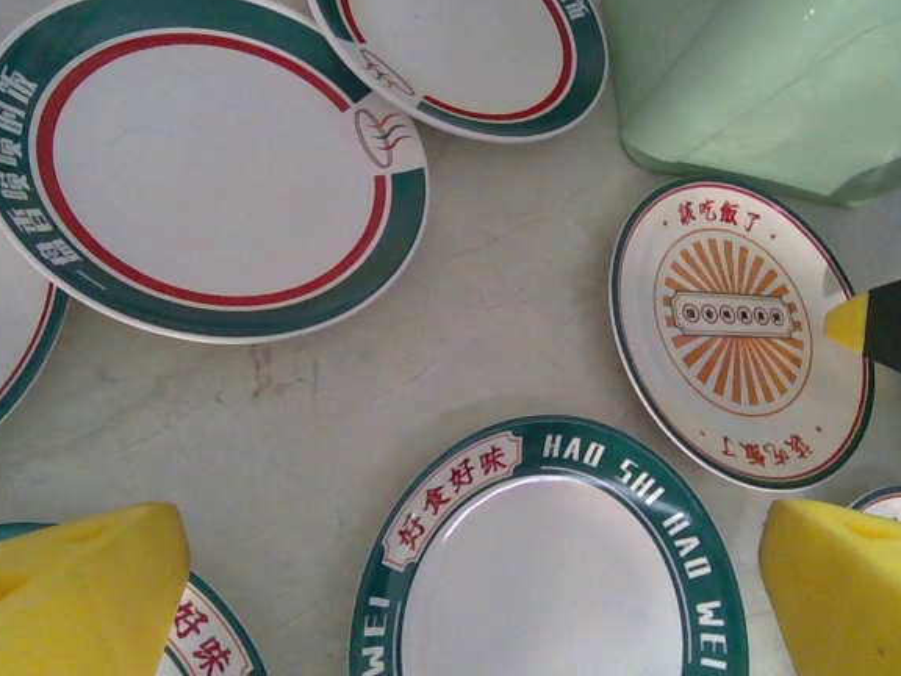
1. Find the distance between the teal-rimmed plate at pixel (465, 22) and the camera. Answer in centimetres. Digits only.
36.2
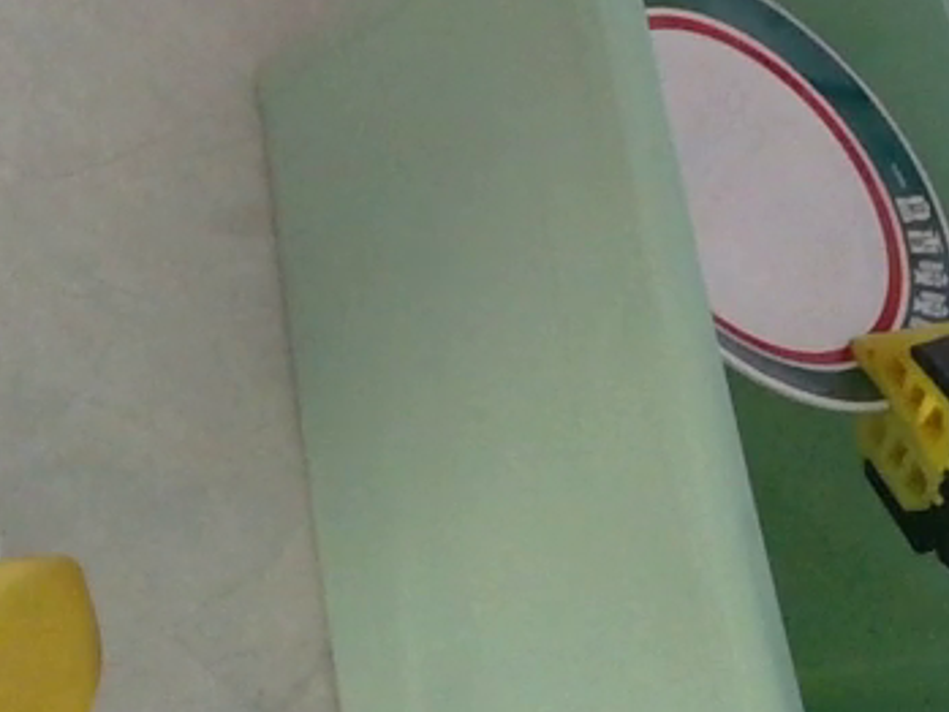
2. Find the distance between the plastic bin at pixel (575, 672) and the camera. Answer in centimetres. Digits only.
27.0
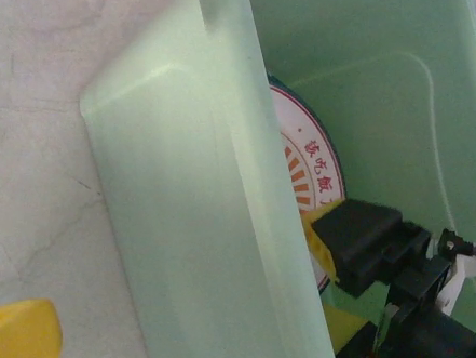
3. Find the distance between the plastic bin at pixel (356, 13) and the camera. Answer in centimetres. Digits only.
32.3
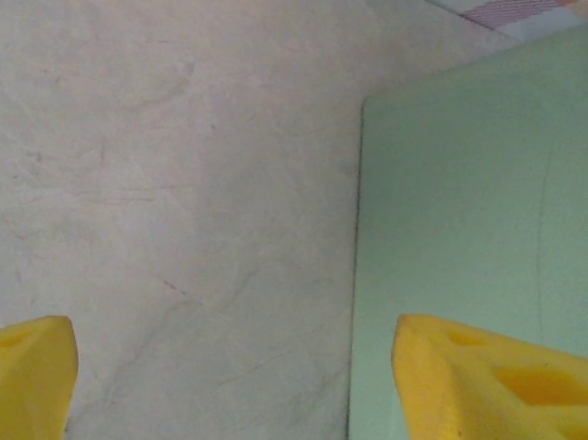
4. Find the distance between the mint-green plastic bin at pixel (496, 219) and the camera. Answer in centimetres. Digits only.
29.9
